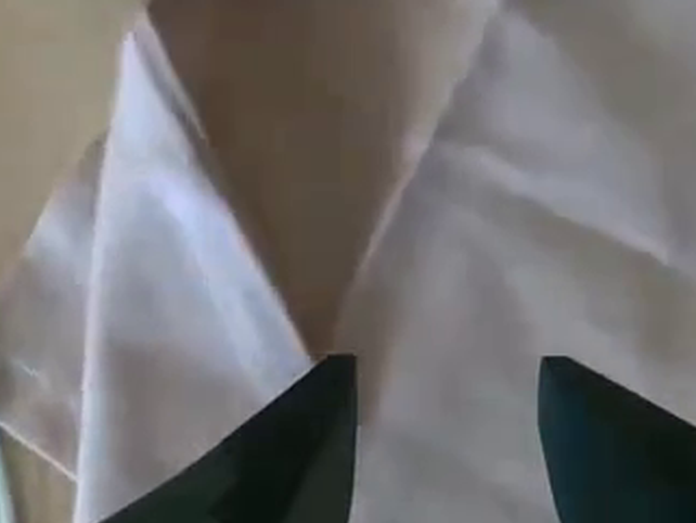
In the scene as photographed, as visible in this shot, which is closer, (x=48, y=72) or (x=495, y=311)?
(x=495, y=311)

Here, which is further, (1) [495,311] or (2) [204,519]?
(1) [495,311]

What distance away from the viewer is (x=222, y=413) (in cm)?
18.3

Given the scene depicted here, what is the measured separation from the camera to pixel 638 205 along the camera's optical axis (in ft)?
0.628

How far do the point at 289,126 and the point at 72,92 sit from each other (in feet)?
0.228

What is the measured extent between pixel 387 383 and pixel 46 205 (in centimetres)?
11.2

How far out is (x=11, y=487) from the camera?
191mm

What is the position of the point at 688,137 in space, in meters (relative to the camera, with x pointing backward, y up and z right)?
(-0.194, 0.035, 0.097)

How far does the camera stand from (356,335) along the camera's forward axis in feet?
0.625

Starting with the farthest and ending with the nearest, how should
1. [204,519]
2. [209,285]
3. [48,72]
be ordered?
[48,72] > [209,285] > [204,519]

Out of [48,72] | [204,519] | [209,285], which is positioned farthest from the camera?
[48,72]

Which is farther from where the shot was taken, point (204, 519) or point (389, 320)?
point (389, 320)

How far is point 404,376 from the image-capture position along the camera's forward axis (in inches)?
7.37

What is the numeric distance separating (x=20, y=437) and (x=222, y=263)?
0.072 meters

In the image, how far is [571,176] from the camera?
195 mm

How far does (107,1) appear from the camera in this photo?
0.737 ft

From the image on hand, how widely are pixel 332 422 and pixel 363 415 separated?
4.28 inches

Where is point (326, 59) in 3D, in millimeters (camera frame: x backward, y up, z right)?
(-210, 60, -6)

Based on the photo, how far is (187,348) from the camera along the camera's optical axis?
18.6 cm

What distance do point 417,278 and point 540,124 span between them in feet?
0.189

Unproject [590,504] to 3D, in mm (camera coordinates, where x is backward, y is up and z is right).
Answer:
(-85, -30, 30)

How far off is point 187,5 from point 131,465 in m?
0.135

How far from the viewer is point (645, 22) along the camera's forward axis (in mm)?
204
